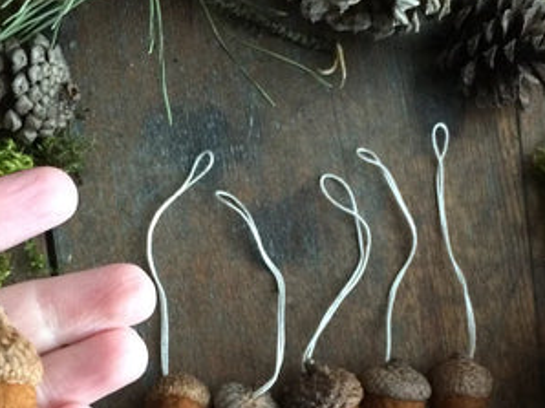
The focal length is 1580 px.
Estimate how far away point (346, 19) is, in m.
0.464
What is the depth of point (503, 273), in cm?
48.7
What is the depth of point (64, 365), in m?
0.429
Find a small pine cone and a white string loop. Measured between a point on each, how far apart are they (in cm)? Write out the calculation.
Small pine cone: pixel (507, 46), depth ≈ 46.3 cm
White string loop: pixel (443, 218), depth ≈ 48.5 cm
Gap across the image ≈ 5.1 cm
Depth gap = 48.5 - 46.3 = 2.2 cm
Distance = sqrt(gap across the image^2 + depth gap^2) = sqrt(5.1^2 + 2.2^2) = 5.6 cm
